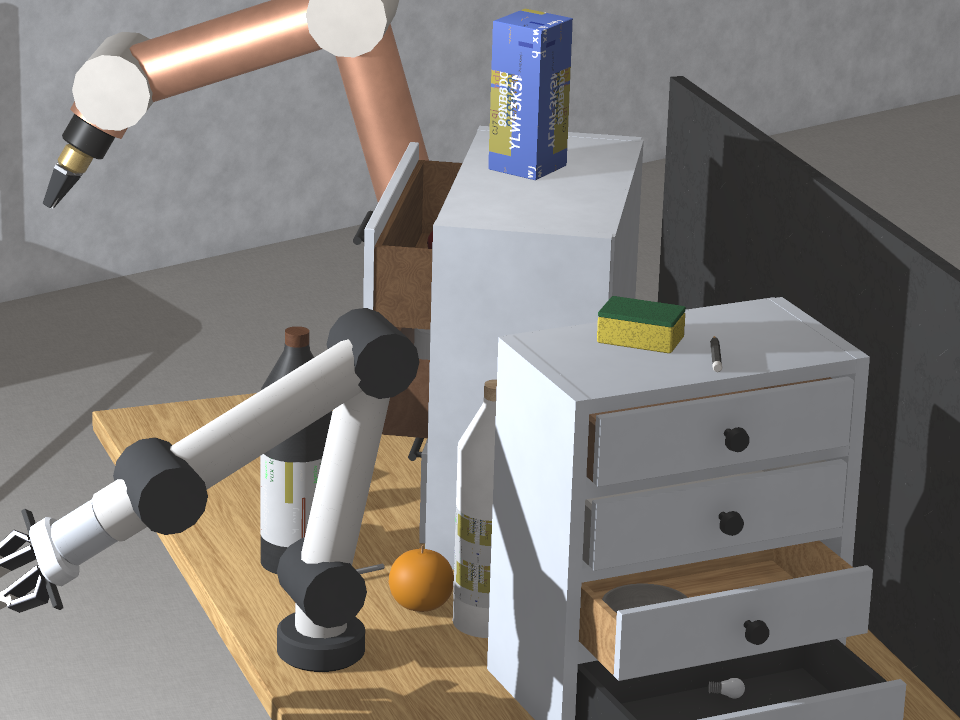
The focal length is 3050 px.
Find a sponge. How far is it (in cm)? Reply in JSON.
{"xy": [641, 324], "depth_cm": 338.7}
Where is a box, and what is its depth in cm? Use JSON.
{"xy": [530, 93], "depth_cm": 378.4}
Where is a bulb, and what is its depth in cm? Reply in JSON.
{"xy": [728, 687], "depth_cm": 347.6}
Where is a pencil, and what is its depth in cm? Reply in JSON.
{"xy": [716, 354], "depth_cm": 336.5}
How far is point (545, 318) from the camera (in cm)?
367.8
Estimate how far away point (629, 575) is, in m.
3.516
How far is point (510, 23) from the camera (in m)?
3.773
